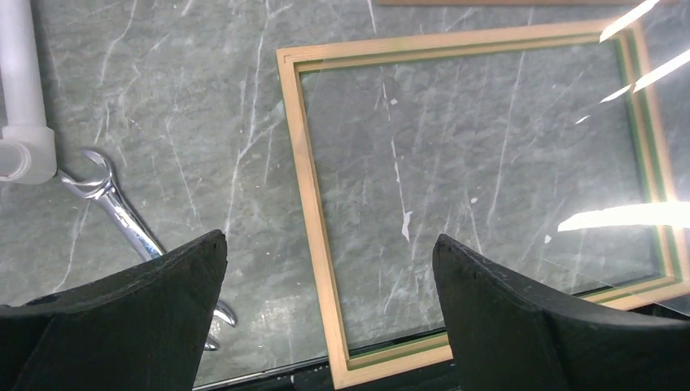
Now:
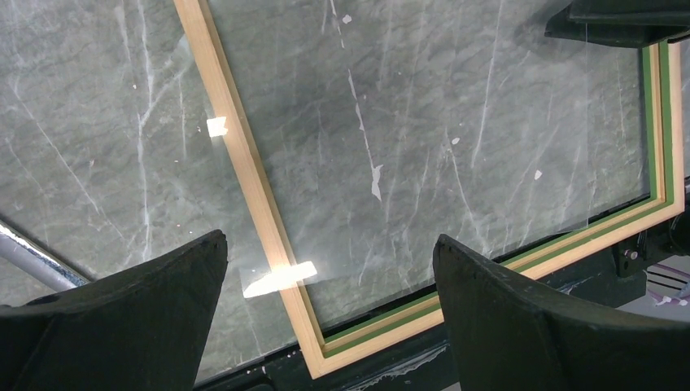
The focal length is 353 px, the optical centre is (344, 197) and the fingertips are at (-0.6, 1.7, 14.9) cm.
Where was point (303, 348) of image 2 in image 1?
[331, 359]
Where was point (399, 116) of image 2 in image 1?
[427, 174]
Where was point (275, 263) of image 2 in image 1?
[319, 280]
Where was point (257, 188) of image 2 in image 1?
[315, 213]
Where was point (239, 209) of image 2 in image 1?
[296, 230]
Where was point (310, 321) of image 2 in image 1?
[340, 336]
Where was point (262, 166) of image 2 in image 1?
[320, 198]
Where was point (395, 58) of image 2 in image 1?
[428, 132]
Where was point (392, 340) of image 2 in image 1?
[409, 366]
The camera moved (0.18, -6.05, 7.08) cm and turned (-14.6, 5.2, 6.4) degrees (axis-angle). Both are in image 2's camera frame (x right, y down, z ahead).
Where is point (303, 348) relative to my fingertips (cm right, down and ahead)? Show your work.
Match in image 1: (331, 359)
Lens distortion: small
Corrected for the turn = (331, 359) rotated by (14.6, -5.2, -6.4) degrees = (313, 262)
Parallax in y = 262 - 348 = -86 px
Pixels from centre = 262 - 197 = 65 px
Depth = (focal length × move down - pixels from centre × move ahead) / parallax = (353 × (-6.05) - 65 × 7.08) / (-86) = (-2135.65 - 460.2) / (-86) = -2595.85 / (-86) = 30.2 cm
Right of the camera = (x - centre x) × depth / focal length = (303 - 344) × 30.2 / 353 = -3.5 cm
Down from the camera = (y - centre y) × depth / focal length = (348 - 197) × 30.2 / 353 = 12.9 cm
From the fingertips = (right, down, depth) - fingertips = (-3.5, 12.9, 30.2) - (-0.6, 1.7, 14.9) = (-2.9, 11.2, 15.3) cm
Between the fingers? no
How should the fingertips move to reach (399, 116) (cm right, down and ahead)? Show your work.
Match in image 1: (427, 174)
Lens distortion: small
Corrected for the turn = (427, 174) rotated by (14.6, -5.2, -6.4) degrees = (389, 74)
Parallax in y = 74 - 116 = -42 px
Pixels from centre = 74 - 197 = -123 px
Depth = (focal length × move down - pixels from centre × move ahead) / parallax = (353 × (-6.05) - (-123) × 7.08) / (-42) = (-2135.65 - (-870.84)) / (-42) = -1264.81 / (-42) = 30.1 cm
Right of the camera = (x - centre x) × depth / focal length = (399 - 344) × 30.1 / 353 = 4.7 cm
Down from the camera = (y - centre y) × depth / focal length = (116 - 197) × 30.1 / 353 = -6.9 cm
From the fingertips = (right, down, depth) - fingertips = (4.7, -6.9, 30.1) - (-0.6, 1.7, 14.9) = (5.3, -8.6, 15.2) cm
Between the fingers? no
